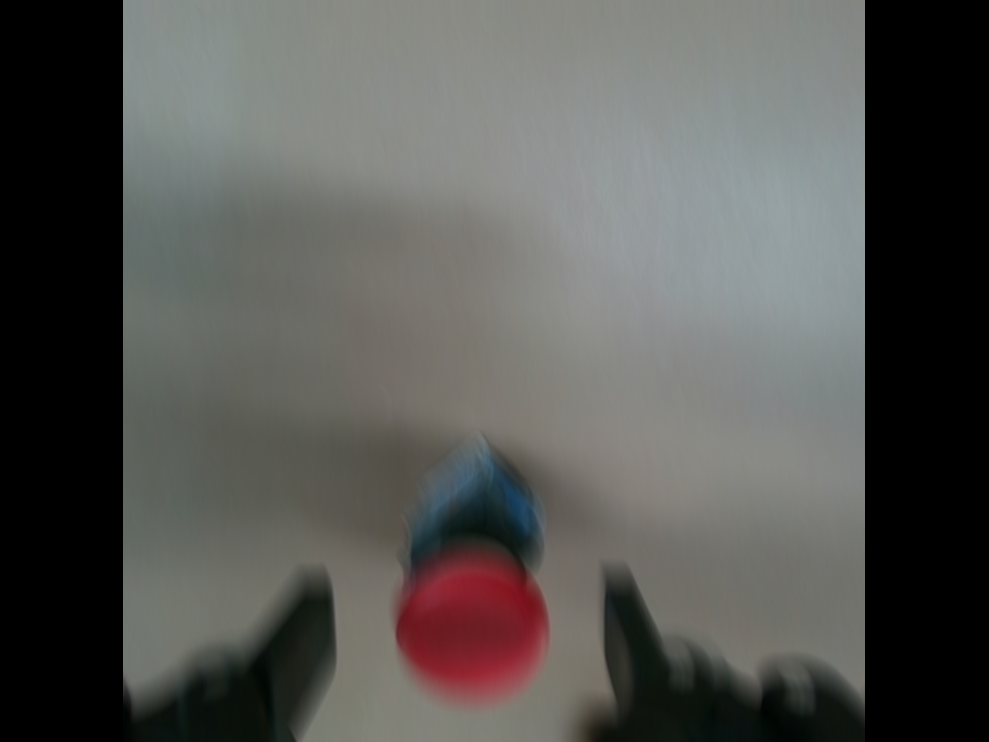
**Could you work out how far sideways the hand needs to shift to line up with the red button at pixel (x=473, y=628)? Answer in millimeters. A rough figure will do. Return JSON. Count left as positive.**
{"left_mm": -2}

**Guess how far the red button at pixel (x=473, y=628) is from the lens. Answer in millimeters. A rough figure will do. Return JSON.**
{"result_mm": 145}

